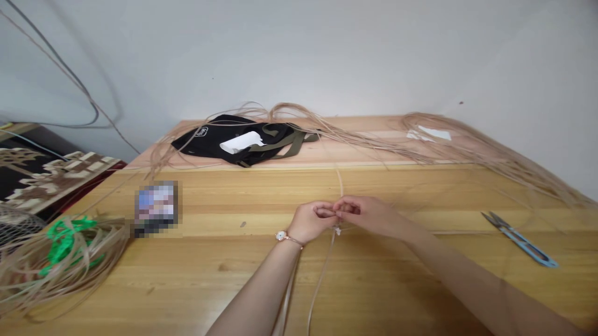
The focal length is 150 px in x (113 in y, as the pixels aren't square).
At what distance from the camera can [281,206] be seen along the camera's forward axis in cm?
32.7

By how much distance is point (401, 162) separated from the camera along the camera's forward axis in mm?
434

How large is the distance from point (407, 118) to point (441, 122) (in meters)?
0.122

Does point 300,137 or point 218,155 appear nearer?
point 218,155

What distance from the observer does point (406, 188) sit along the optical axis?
14.63 inches

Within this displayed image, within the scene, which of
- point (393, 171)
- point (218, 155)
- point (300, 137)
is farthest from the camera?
point (300, 137)

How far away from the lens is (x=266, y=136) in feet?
1.717

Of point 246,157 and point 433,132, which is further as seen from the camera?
point 433,132

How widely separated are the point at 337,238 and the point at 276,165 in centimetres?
28.2

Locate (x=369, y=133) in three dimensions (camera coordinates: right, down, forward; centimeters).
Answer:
(27.1, -17.8, 55.3)

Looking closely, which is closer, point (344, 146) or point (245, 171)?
point (245, 171)

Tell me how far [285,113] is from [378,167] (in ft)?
1.583

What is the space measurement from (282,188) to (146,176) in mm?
386

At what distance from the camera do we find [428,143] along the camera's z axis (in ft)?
1.621

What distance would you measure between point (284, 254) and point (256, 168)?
0.287 m

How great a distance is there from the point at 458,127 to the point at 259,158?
2.459ft

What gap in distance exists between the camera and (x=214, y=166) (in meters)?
0.443

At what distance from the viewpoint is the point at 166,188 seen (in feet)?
1.243

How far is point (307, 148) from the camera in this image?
49.5 centimetres

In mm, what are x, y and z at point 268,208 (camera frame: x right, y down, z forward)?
(-64, 115, 326)

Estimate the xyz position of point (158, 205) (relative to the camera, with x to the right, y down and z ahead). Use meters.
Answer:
(-0.307, 0.107, 0.327)

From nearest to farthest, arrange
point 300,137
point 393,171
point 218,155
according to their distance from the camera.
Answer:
point 393,171 < point 218,155 < point 300,137

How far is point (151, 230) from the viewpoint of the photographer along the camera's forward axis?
1.076 feet
